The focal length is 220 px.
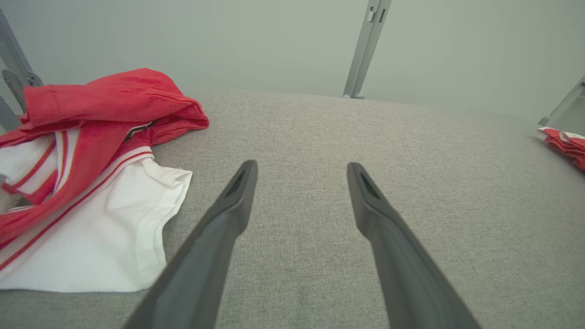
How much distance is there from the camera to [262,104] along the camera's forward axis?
360 millimetres

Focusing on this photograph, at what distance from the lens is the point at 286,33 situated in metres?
0.595

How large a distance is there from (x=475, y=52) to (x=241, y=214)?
925 mm

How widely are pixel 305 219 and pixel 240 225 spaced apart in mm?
132

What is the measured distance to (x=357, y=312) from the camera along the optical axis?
16.0cm

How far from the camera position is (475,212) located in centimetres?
23.7

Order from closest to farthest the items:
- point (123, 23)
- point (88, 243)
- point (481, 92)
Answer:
point (88, 243), point (123, 23), point (481, 92)

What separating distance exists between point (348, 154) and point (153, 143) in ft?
0.742

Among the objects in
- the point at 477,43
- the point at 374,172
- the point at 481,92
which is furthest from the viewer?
the point at 481,92

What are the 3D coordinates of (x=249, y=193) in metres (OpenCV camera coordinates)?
(-0.017, 0.014, 0.089)

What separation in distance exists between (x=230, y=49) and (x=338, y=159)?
500 mm

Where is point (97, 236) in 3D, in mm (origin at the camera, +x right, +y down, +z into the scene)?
(-150, 60, 167)

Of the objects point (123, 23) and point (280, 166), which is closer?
point (280, 166)

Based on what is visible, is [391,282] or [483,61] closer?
[391,282]

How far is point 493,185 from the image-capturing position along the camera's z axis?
274 millimetres

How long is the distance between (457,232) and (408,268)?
0.682ft

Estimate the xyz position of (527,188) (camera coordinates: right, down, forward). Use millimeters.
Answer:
(309, 39, 280)

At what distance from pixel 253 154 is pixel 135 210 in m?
0.125

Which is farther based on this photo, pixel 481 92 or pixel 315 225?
pixel 481 92

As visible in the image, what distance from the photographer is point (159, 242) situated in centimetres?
15.7

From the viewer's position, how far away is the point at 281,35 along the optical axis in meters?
0.597

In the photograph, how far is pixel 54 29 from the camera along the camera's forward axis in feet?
1.675

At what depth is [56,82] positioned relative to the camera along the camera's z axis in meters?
0.593
